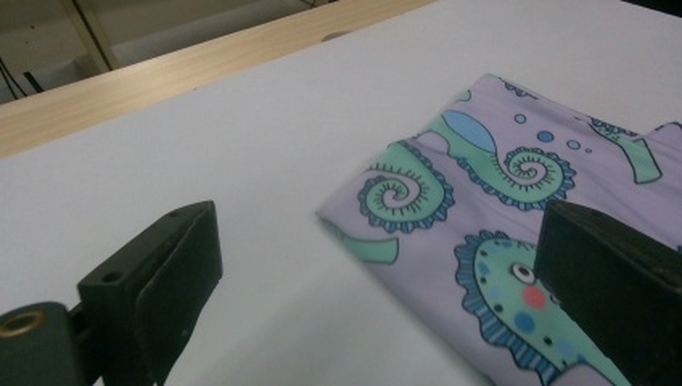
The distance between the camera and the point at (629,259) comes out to 66 mm.
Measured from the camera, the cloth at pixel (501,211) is 157 mm away.
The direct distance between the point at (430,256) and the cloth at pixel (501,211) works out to 46 mm.
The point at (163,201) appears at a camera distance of 167 mm.
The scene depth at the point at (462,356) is 122 mm.
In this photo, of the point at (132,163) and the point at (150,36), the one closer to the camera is the point at (132,163).
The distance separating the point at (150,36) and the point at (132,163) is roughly 1250 mm.
